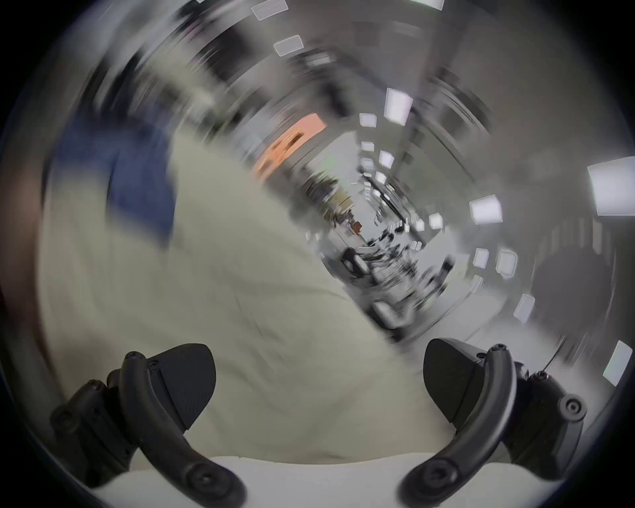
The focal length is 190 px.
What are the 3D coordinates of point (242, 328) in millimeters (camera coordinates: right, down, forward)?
(-149, 148, 338)

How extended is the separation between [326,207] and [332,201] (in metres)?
0.34

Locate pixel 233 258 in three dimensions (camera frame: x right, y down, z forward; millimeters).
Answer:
(-229, 11, 483)

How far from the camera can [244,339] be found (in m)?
0.32

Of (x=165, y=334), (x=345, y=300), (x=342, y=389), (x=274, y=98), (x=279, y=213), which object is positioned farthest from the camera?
(x=274, y=98)

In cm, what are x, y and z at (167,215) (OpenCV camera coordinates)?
(-36.5, -9.5, 35.8)

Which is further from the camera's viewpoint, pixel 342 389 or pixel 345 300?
pixel 345 300

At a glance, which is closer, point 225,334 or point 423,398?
point 225,334

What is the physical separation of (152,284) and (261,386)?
25.6 centimetres

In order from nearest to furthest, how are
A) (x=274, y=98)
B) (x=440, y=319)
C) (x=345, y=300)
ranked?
1. (x=345, y=300)
2. (x=440, y=319)
3. (x=274, y=98)

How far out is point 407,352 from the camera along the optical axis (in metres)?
2.27

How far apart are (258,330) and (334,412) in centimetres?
23.8

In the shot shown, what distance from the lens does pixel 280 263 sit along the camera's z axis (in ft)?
2.21

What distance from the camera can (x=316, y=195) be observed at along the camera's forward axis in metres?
7.16

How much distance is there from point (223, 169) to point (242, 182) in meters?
0.15

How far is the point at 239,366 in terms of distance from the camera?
26.6 cm

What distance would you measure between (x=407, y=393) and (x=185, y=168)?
1218 mm

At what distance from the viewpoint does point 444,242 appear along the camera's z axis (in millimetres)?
5299

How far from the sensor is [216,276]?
0.39 m

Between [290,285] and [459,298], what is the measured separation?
3.57 metres

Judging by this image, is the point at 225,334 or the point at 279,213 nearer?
the point at 225,334

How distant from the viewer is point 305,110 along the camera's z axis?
6542 millimetres

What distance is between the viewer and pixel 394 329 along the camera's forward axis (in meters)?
2.40
